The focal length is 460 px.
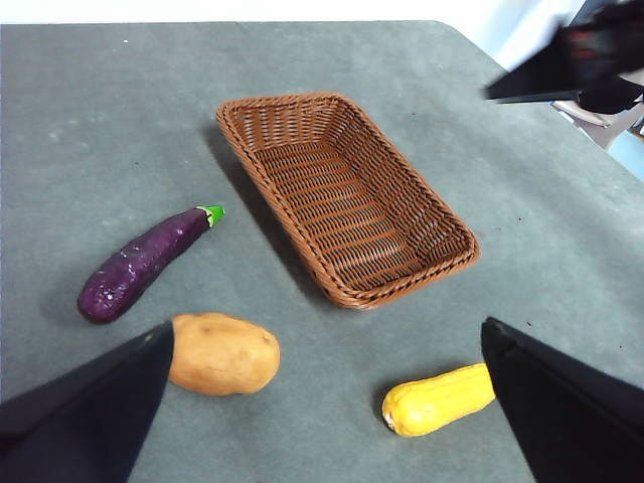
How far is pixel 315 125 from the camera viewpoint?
0.59m

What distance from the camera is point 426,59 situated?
89.9cm

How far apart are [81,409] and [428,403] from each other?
332 mm

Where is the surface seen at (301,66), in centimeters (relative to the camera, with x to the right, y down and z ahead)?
(-4.6, -28.2, 73.6)

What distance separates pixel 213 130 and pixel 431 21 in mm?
697

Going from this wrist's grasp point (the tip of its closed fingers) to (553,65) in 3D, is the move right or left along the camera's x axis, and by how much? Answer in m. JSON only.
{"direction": "right", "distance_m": 0.141}

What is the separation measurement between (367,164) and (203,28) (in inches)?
14.51

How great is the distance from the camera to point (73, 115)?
51.7cm

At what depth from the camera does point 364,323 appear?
45.7 cm

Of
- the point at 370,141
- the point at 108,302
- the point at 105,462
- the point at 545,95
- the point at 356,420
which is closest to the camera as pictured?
the point at 105,462

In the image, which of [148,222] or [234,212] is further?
[234,212]

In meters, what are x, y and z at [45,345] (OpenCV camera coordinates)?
(-0.219, 0.080, 0.354)

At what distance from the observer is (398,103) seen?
0.76m

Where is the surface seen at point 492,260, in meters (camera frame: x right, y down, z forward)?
(0.205, 0.022, 0.576)

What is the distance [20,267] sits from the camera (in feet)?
1.27

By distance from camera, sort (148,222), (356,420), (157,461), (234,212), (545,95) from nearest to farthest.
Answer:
1. (545,95)
2. (157,461)
3. (356,420)
4. (148,222)
5. (234,212)

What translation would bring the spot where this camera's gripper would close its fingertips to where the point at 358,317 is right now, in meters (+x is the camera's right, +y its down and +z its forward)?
(0.029, 0.049, 0.327)

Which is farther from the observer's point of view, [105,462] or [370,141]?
[370,141]

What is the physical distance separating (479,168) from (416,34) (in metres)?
0.42

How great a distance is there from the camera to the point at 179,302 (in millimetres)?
411

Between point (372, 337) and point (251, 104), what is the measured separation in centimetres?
29.5

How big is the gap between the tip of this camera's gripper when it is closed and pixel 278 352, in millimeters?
245

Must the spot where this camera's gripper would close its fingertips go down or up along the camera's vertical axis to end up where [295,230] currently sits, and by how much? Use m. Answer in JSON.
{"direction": "up", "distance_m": 0.037}

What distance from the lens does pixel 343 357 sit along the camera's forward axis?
0.42 metres

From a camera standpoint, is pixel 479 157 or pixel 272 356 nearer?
pixel 272 356

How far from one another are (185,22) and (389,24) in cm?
44.1

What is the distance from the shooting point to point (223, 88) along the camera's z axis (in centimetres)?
63.6
